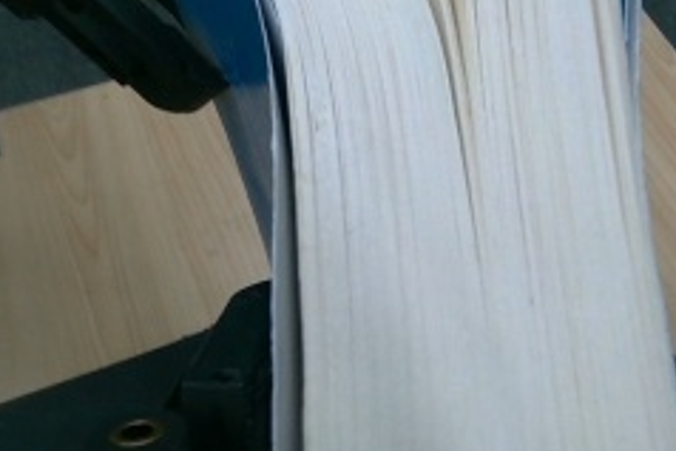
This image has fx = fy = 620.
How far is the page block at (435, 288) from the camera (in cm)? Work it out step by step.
True size ≈ 4.4 cm
Endpoints: (275, 297), (658, 276)
Size in pixels = √((658 − 275)² + (297 − 276)²) = 384 px
Depth = focal length × true size / size in pixels = 620 × 4.4 / 384 = 7.1 cm
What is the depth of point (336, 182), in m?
0.07
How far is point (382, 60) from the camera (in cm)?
7.7
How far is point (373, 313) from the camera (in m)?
0.07
